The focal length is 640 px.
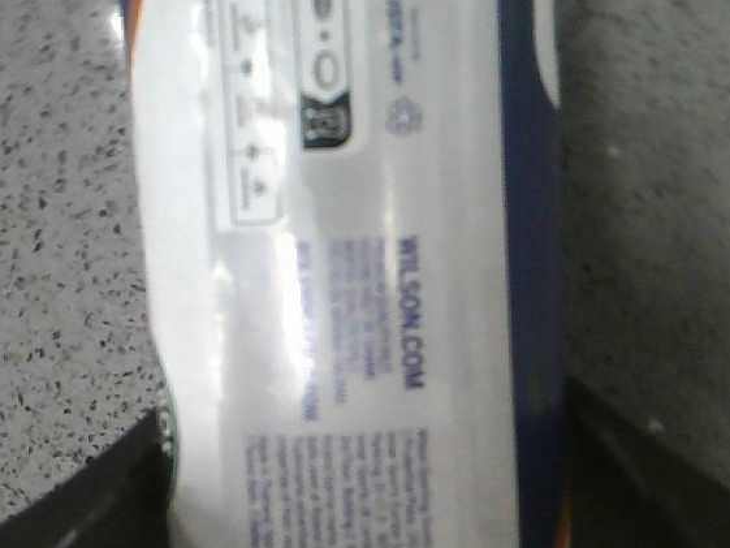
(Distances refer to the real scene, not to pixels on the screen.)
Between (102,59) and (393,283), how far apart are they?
128mm

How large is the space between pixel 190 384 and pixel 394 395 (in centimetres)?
2.7

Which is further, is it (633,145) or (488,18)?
(633,145)

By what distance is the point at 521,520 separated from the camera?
0.238 feet

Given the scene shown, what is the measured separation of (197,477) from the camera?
83 mm

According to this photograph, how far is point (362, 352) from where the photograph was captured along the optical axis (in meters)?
0.082

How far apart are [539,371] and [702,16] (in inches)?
4.86

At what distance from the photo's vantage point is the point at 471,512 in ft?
0.275

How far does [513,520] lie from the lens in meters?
0.072

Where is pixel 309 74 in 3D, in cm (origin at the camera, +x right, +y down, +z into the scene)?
(-0.7, -2.4, 7.8)

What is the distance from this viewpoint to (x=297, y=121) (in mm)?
79

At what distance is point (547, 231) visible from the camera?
87 millimetres

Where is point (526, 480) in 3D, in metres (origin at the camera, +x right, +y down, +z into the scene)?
(0.020, 0.026, 0.081)

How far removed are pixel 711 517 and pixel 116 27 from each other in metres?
0.168

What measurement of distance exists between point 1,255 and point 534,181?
0.503ft

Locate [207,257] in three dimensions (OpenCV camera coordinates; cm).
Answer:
(-2.0, -0.2, 8.3)

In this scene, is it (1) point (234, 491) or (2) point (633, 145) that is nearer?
(1) point (234, 491)

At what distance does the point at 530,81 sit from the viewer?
8.3cm

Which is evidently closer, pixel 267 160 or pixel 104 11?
pixel 267 160

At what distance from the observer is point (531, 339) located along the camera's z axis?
0.087 meters

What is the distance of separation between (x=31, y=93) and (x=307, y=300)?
131 mm
